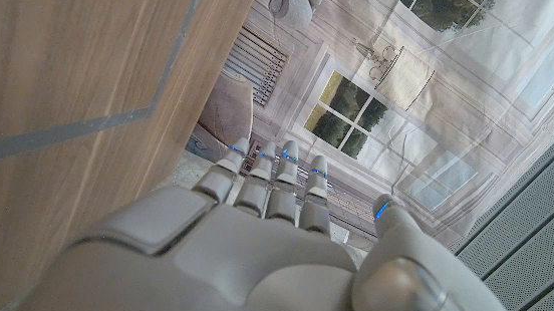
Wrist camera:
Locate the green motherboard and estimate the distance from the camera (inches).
I can't see the green motherboard here.

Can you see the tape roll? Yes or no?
no

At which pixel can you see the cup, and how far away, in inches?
I can't tell, because I don't see any cup.

